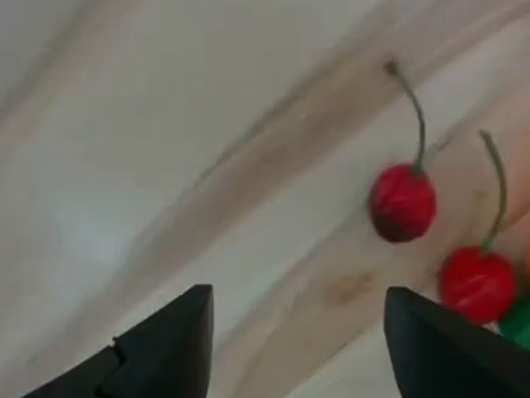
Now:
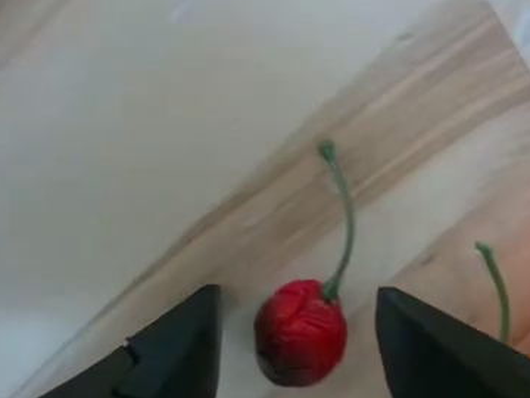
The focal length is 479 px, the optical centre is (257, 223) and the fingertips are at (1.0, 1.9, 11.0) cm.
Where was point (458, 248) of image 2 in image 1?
[468, 134]
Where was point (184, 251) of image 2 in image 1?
[254, 139]
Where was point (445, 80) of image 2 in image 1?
out of view
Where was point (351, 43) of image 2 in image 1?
out of view
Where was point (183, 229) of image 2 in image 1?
[254, 122]
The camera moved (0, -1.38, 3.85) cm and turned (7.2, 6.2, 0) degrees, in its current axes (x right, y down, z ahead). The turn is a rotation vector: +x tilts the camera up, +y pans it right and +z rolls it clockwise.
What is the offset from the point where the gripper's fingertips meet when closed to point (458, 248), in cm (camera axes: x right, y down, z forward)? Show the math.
Match in image 1: (468, 134)
Lens distortion: small
With the camera's turn undone = (468, 134) rotated by (-7.2, -6.2, 0) degrees = (406, 198)
Shift in x = 406 - 458 = -52 px
Pixels from centre = 406 - 257 = 149 px
Depth = (focal length * move right - pixels from centre * move ahead) / shift = (479 * 0 - 149 * 3.85) / (-52) = (0 - 573.65) / (-52) = -573.65 / (-52) = 11.0 cm
Right of the camera = (x - centre x) * depth / focal length = (458 - 257) * 11.0 / 479 = 4.6 cm
Down from the camera = (y - centre y) * depth / focal length = (248 - 223) * 11.0 / 479 = 0.6 cm
From the fingertips = (right, down, depth) - fingertips = (4.6, 0.6, 11.0) - (1.0, 1.9, 11.0) = (3.6, -1.3, 0.0) cm
If I closed now, would that point be between the fingertips? maybe
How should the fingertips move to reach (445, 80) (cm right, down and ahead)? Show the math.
Match in image 1: out of view, so can't triangulate
Depth ≈ 10.2 cm
Right of the camera = (x - centre x) * depth / focal length = (445 - 257) * 10.2 / 479 = 4.0 cm
Down from the camera = (y - centre y) * depth / focal length = (80 - 223) * 10.2 / 479 = -3.0 cm
From the fingertips = (right, down, depth) - fingertips = (4.0, -3.0, 10.2) - (1.0, 1.9, 11.0) = (3.0, -4.9, -0.8) cm
If I closed now, would that point be between the fingertips? no
